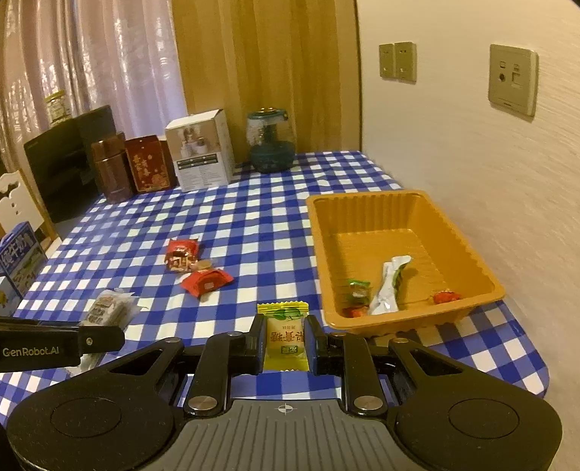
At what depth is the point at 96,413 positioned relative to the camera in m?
0.04

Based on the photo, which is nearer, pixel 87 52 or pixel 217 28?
pixel 217 28

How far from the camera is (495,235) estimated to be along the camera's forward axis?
33.3 centimetres

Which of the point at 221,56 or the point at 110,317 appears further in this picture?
the point at 221,56

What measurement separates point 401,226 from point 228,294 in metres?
0.32

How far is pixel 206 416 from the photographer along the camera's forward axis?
0.05 meters

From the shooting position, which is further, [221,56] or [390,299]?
[221,56]

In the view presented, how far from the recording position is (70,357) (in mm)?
100

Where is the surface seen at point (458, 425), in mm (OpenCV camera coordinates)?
(36, 40, 42)

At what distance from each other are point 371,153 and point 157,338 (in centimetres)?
72.8

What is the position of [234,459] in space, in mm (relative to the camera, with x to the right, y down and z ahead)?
(-10, 40, 38)

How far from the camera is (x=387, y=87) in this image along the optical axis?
0.59 m

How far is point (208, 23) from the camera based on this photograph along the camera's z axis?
59.2 centimetres

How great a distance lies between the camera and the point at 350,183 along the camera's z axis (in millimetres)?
658

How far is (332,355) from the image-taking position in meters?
0.09

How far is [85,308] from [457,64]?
28.72 inches

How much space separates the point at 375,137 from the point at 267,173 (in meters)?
0.32

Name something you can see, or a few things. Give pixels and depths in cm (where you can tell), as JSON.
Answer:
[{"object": "blue carton", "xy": [17, 257]}, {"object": "yellow candy packet", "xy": [286, 332], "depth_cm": 13.0}, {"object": "orange tray", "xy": [429, 252], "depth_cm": 41.6}, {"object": "white wrapper", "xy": [390, 287], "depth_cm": 33.6}, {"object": "green-and-red sweet", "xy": [358, 291], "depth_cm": 35.1}]
